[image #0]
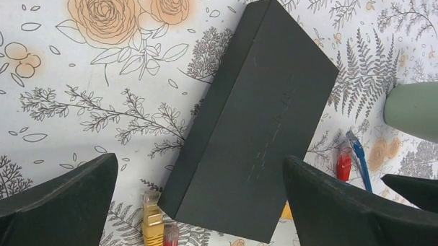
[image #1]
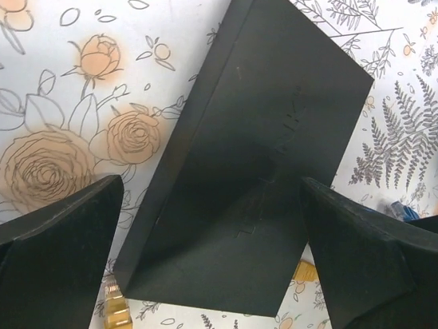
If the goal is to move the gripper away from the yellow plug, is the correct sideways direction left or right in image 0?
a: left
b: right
b
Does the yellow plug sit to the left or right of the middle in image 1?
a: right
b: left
b
